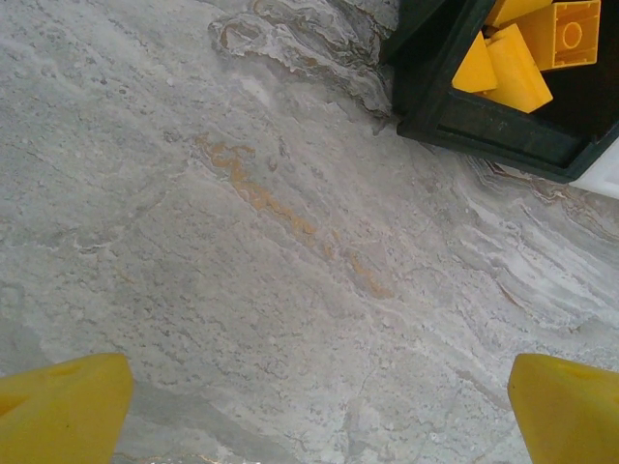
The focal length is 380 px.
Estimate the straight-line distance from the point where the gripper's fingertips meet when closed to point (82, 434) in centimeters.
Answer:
5.2

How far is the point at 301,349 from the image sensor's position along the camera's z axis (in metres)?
0.179

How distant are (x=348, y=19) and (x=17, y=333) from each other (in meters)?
0.219

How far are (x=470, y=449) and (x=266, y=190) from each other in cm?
17.8

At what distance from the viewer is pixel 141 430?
0.151 meters

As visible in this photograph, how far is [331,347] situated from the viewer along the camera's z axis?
185mm

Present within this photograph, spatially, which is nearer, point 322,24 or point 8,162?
point 8,162

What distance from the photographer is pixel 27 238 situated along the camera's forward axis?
0.146 metres

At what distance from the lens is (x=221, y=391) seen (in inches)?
6.46

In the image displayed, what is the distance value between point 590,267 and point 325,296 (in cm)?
20.1

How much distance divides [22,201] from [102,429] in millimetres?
109

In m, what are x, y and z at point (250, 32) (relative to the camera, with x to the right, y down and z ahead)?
(-0.033, -0.102, 0.191)

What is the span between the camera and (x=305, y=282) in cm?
18.5

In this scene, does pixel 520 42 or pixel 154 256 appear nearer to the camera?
pixel 154 256

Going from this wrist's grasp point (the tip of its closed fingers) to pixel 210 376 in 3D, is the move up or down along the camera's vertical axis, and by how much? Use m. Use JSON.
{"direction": "down", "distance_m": 0.027}

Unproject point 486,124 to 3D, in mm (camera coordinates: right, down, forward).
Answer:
(87, -54, 189)

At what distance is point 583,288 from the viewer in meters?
0.256

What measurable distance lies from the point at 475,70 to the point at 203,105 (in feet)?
0.460

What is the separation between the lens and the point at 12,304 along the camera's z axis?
0.141 metres

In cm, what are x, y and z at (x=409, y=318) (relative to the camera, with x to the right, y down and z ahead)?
(5.1, 4.6, 20.3)

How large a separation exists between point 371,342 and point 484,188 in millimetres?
120

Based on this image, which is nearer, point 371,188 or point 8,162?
point 8,162

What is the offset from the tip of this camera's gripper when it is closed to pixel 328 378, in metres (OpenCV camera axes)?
(0.006, 0.035, 0.090)

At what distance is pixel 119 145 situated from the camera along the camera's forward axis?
6.39 inches

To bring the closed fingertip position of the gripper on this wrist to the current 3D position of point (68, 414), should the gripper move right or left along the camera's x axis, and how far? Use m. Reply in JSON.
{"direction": "left", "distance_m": 0.048}
